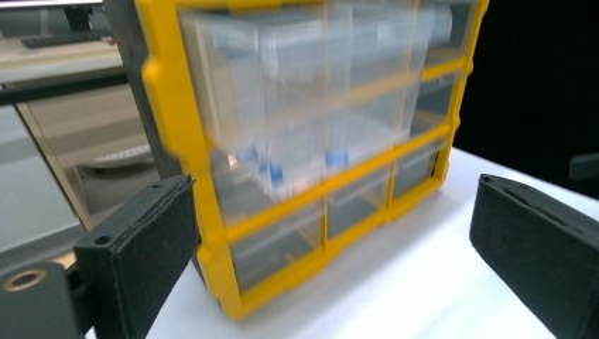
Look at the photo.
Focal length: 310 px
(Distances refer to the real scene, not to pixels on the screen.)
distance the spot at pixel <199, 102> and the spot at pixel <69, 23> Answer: 172.5 cm.
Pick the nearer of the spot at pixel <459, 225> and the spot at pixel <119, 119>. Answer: The spot at pixel <459, 225>.
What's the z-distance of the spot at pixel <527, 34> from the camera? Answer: 86.9 cm.
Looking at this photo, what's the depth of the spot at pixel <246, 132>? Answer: 16.3 cm.
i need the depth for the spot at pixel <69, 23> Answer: 143.3 cm.
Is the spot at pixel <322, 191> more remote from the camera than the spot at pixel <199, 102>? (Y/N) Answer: Y.
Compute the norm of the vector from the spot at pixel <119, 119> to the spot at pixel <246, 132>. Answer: 133.6 cm.
